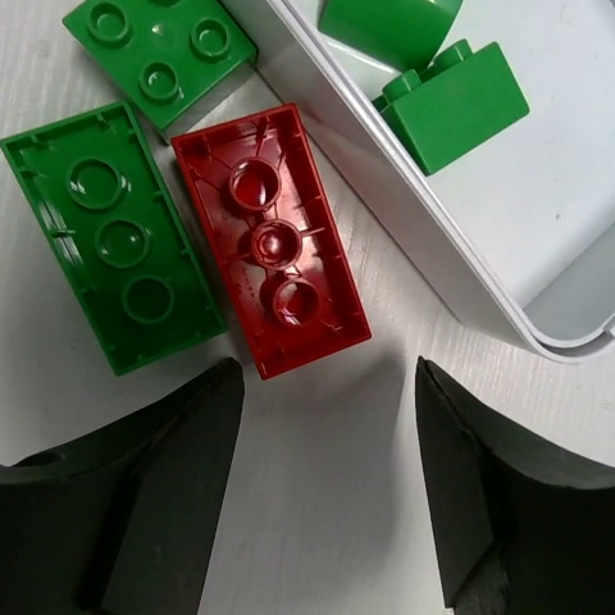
If the robot picked up the small green square brick at [176, 54], which horizontal direction would it need to carry it to reach the stray green brick at [446, 109]?
A. right B. left
Answer: A
Relative to the stray green brick at [446, 109], is the green rectangular three-stud plastic brick at [85, 169] on the left or the right in the image?
A. right B. left
Answer: B
To be placed on the small green square brick at [176, 54], does the green rectangular three-stud plastic brick at [85, 169] have to go down or up in the frame?
A. down B. up
Answer: B
